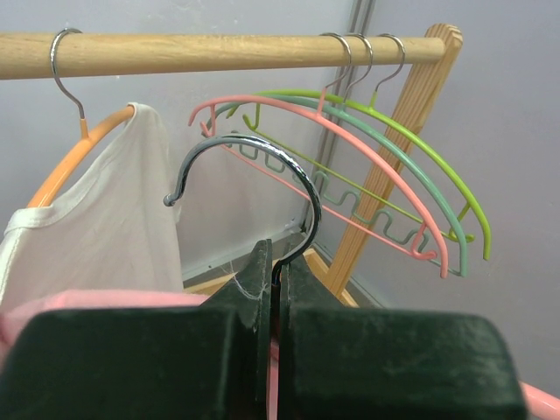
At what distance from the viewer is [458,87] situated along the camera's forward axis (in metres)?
0.57

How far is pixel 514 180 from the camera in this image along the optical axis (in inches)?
21.58

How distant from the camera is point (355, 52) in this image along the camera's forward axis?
0.34 m

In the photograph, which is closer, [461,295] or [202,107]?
[202,107]

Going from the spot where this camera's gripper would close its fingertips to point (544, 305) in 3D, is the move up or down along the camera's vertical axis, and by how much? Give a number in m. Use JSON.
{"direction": "down", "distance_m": 0.141}

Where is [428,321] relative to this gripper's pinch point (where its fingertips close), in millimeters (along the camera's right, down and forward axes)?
(17, -6, -116)

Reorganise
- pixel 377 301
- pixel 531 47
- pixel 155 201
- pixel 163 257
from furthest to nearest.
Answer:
1. pixel 377 301
2. pixel 531 47
3. pixel 163 257
4. pixel 155 201

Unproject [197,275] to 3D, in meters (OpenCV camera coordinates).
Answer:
(-0.197, 0.152, 0.817)

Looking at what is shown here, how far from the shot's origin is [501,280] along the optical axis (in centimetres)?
61.0

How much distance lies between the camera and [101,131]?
0.31 meters

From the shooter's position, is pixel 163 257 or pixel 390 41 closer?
pixel 390 41

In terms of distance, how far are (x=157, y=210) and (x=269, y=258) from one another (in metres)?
0.32

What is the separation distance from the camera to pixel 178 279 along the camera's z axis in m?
0.47

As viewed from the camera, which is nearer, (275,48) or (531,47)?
(275,48)

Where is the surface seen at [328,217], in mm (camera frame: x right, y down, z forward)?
(131, 16, 929)

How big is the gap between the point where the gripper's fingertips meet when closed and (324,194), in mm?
758

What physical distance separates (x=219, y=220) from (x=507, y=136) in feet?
1.88

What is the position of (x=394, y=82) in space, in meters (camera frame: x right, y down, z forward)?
(0.221, -0.250, 0.661)

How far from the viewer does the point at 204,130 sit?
19.86 inches

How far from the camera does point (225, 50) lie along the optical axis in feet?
0.90

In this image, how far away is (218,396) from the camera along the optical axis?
0.03 m

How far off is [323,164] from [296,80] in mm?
243

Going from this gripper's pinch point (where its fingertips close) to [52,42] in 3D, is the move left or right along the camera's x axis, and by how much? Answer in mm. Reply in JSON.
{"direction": "left", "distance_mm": 145}

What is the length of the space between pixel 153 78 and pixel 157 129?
0.601ft

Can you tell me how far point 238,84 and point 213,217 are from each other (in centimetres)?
29.6

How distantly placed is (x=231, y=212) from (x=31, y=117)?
429mm

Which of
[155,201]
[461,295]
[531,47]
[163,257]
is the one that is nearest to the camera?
[155,201]
